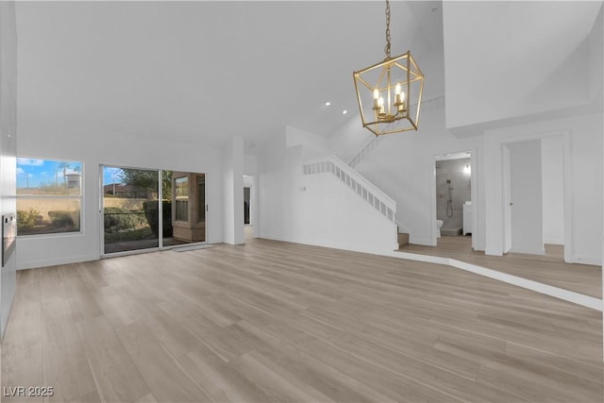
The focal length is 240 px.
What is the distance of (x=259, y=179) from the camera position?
8.23m

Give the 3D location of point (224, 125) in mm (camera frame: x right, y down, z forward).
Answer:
(-2034, -1972, 6227)

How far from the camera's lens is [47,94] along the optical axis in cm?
400

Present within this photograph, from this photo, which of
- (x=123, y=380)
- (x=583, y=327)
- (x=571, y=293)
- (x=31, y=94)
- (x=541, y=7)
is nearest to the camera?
(x=123, y=380)

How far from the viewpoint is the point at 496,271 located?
3.41 m

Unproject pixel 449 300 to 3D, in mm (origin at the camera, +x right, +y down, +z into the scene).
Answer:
(1635, 1097, 2639)

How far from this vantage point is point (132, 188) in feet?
18.6

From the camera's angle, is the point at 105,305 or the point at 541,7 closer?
the point at 105,305

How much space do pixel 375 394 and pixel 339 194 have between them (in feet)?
15.7

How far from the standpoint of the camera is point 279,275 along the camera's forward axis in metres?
3.72

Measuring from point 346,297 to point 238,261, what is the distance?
2.58m

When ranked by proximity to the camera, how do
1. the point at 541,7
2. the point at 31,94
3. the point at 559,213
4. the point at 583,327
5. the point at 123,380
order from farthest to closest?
the point at 559,213, the point at 31,94, the point at 541,7, the point at 583,327, the point at 123,380

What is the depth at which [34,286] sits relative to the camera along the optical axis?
3.30m

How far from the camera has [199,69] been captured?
4.50m

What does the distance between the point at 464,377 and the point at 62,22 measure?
5644mm

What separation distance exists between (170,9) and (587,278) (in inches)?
264

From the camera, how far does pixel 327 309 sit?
2473 mm

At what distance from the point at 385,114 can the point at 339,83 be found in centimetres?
432

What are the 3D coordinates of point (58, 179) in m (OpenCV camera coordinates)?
(-4.77, -0.43, 4.68)

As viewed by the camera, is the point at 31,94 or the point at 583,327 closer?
the point at 583,327

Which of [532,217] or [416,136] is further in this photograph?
[416,136]

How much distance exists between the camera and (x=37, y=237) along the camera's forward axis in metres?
4.37

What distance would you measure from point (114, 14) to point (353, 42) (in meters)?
4.42
